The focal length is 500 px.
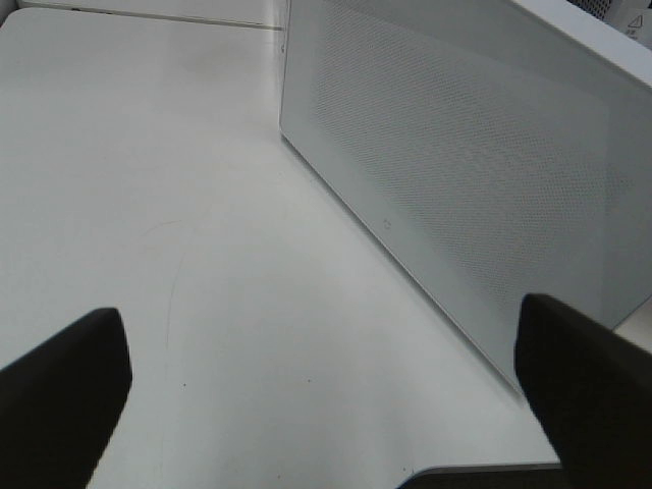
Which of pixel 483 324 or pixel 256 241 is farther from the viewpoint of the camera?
pixel 256 241

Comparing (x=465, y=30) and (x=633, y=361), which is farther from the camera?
(x=465, y=30)

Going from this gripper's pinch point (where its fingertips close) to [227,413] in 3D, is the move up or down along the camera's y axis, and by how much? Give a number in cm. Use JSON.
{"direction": "down", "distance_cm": 10.1}

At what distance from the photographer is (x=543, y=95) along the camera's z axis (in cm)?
26.8

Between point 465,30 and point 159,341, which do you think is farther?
point 159,341

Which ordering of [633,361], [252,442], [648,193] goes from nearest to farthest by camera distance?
[633,361] → [648,193] → [252,442]

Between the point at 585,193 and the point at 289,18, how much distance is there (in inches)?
11.51

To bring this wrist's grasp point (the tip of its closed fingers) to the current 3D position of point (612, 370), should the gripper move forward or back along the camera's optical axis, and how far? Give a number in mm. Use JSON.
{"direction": "back", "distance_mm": 34}

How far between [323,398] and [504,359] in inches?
5.39

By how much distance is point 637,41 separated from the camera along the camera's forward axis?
0.47 m

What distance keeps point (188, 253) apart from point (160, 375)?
0.364ft

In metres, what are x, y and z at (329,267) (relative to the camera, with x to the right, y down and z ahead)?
(0.005, 0.040, 0.441)

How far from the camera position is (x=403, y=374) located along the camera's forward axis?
1.256 ft

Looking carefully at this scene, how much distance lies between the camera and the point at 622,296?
0.27 metres

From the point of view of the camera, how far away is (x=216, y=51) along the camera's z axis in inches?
25.48

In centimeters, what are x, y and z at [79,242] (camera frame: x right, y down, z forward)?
(-20.8, 1.8, 43.3)

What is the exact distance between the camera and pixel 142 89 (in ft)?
1.91

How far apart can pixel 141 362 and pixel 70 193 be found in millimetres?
191

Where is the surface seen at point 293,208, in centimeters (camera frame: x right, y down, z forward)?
(-2.9, -1.3, 48.3)

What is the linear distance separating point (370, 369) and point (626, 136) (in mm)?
235

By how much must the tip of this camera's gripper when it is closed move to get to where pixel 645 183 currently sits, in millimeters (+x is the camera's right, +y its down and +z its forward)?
(153, -50, 120)

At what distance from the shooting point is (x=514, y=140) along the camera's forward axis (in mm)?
294

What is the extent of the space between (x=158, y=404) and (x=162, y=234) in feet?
0.50

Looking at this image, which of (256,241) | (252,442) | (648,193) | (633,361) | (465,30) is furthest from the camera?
(256,241)

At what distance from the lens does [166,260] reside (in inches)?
16.92

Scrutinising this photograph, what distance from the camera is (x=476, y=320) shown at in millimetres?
387

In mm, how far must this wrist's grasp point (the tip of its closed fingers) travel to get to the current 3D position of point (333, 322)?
290
